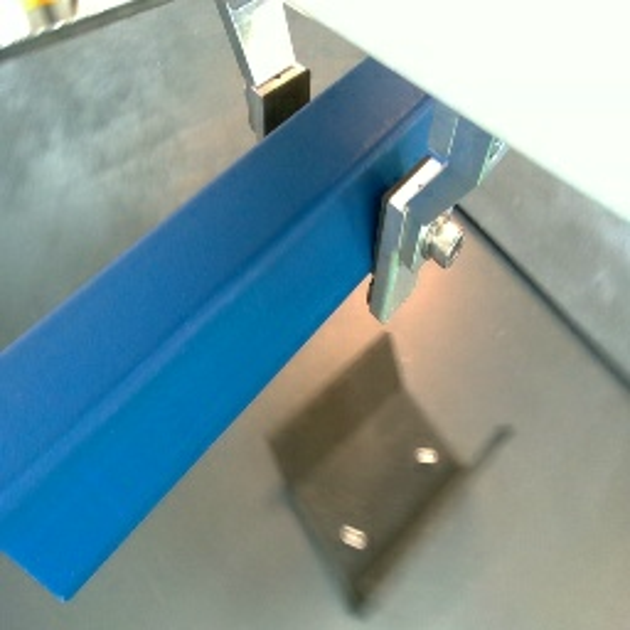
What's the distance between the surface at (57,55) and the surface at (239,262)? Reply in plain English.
About 29.7 cm.
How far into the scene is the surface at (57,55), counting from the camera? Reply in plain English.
Somewhere near 30.0 cm.
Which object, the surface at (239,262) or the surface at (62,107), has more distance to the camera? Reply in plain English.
The surface at (62,107) is the farther one.
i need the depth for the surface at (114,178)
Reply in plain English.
Its depth is about 32.0 cm.
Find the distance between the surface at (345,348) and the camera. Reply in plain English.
Looks like 35.6 cm.
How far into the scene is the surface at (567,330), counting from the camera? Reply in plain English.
Estimated at 36.8 cm.
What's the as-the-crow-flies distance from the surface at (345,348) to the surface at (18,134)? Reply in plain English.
Straight line: 29.1 cm.
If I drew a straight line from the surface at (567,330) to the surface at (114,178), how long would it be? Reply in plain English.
Just about 42.6 cm.
